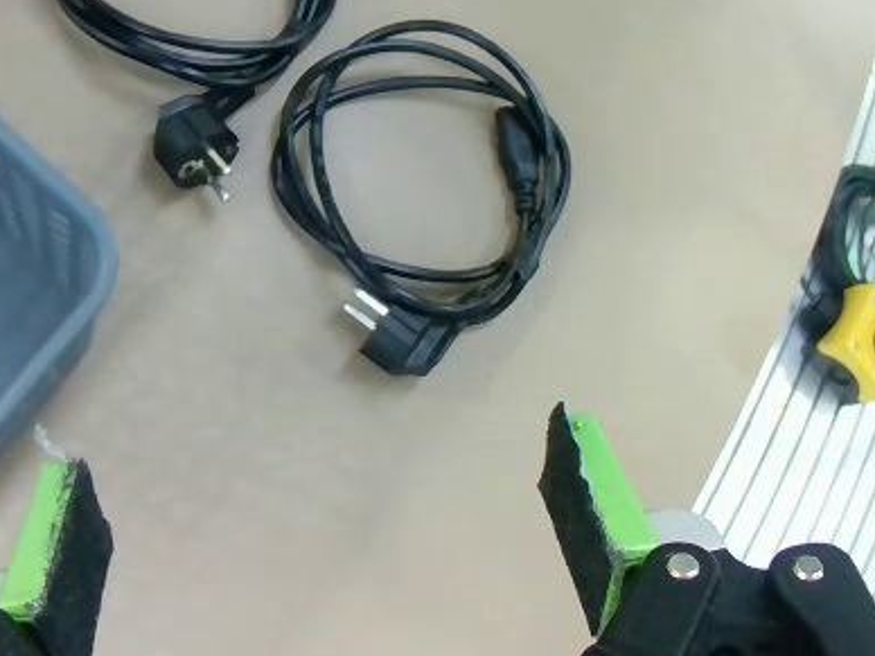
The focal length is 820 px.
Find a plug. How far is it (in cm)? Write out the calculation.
Location: (404, 343)
Edge pixels: (381, 365), (403, 310)
Apparent size = sqrt((403 - 381)**2 + (365 - 310)**2) = 59 px
True size ~ 2.7 cm
Depth = focal length * true size / apparent size = 820 * 2.7 / 59 = 37.5 cm
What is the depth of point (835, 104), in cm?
53.2
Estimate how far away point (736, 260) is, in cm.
47.1
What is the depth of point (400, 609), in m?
0.371
